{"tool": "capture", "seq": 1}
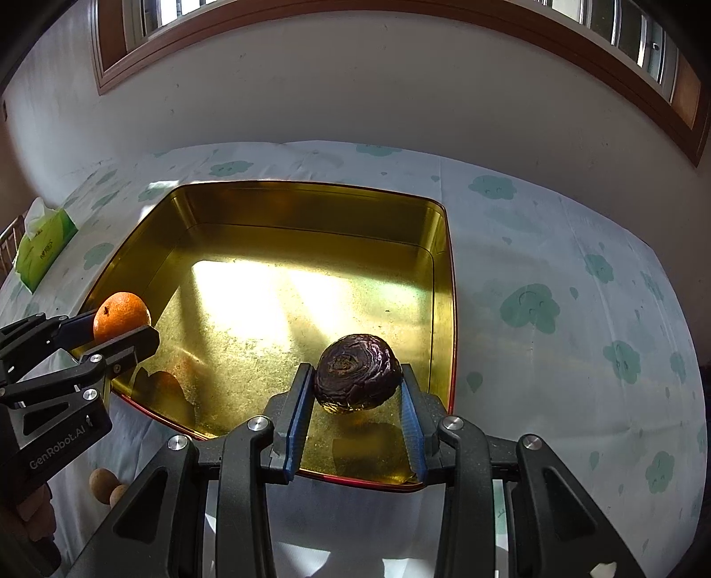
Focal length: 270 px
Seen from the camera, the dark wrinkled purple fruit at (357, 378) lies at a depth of 10.0 centimeters.
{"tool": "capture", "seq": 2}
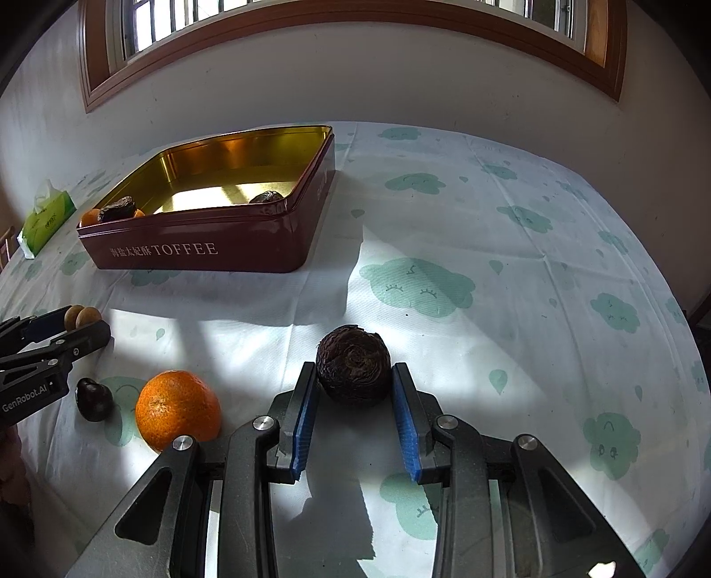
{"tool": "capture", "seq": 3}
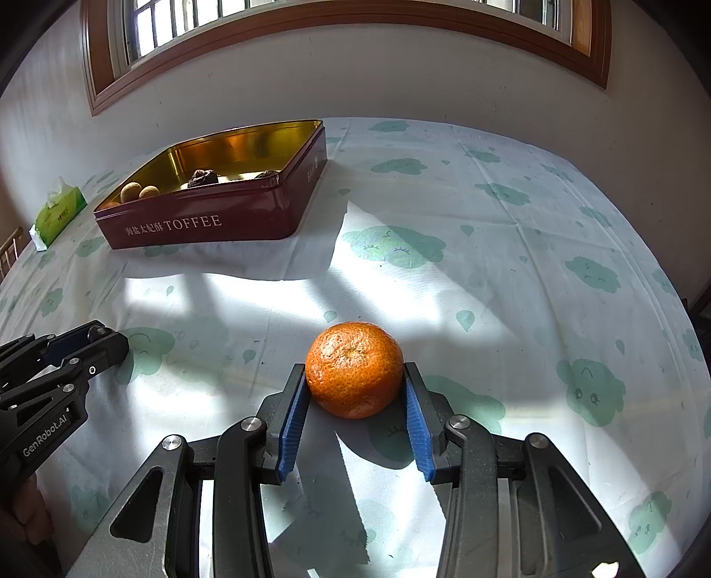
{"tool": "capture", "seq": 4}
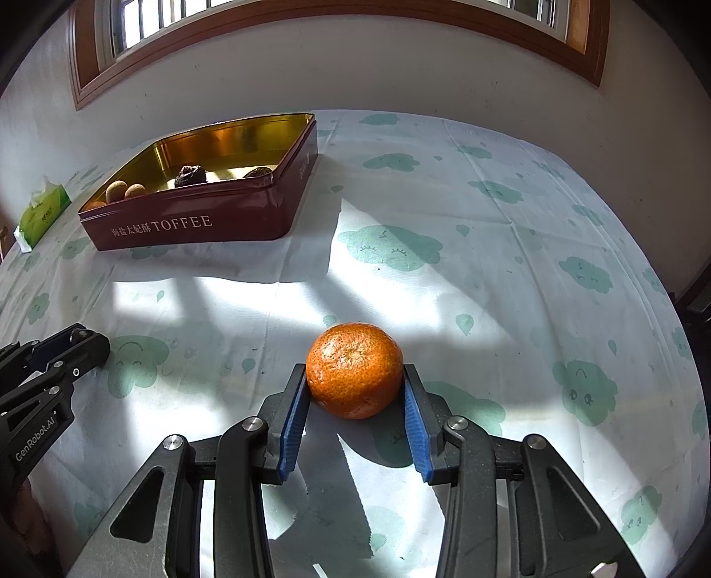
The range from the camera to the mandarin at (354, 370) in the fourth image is 9.9 centimeters.
